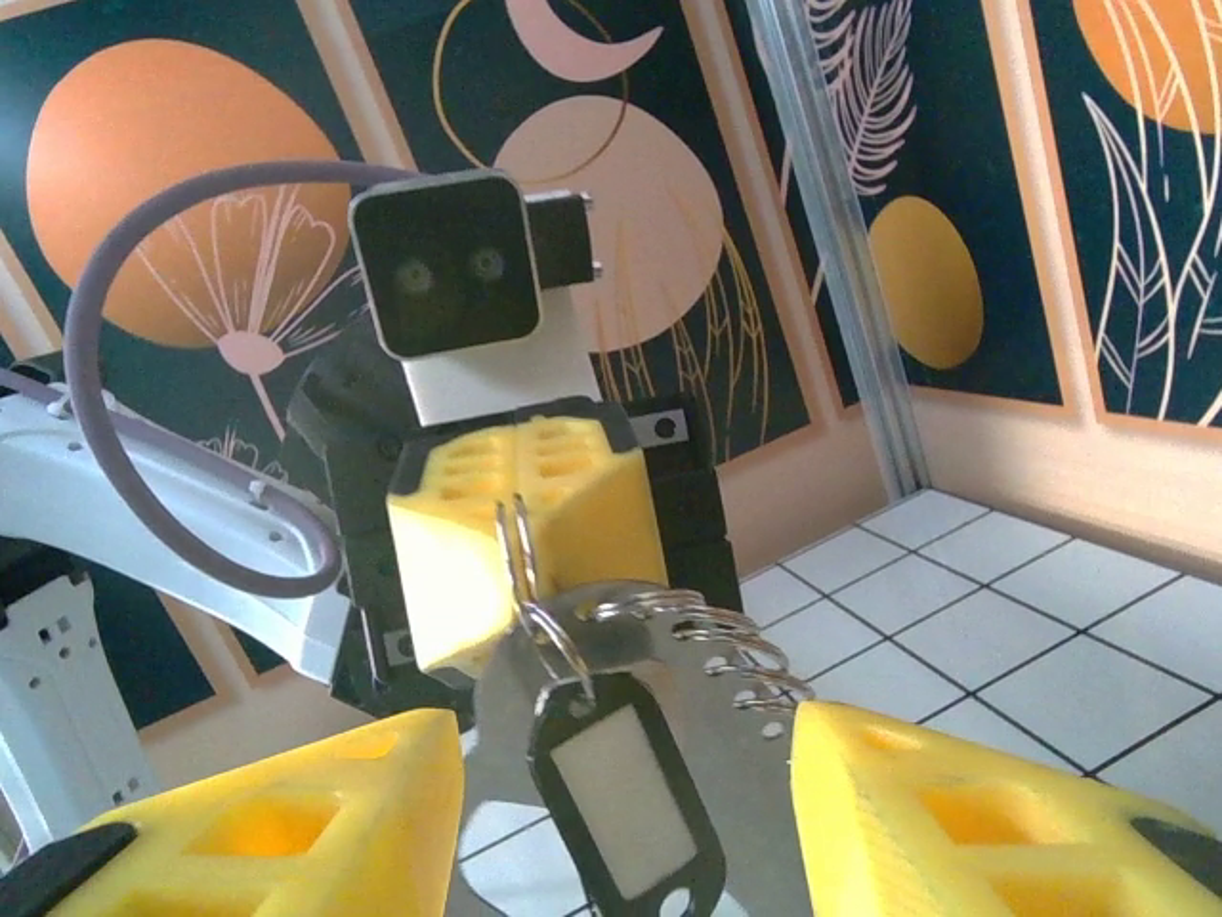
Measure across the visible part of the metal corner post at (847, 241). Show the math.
Physical size ~ 5.1 cm
Edge pixels: (817, 250), (865, 237)
Size in the image = sqrt((865 - 817)**2 + (250 - 237)**2) = 50 px
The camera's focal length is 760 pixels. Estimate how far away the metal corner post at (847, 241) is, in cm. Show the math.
Distance from the camera = focal length * physical size / size in the image = 760 * 5.1 / 50 = 77.5 cm
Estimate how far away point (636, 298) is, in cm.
79.7
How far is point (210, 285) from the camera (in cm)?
68.9
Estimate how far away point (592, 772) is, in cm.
11.0
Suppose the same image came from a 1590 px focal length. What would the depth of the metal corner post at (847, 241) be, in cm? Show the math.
Distance from the camera = focal length * physical size / size in the image = 1590 * 5.1 / 50 = 162.2 cm
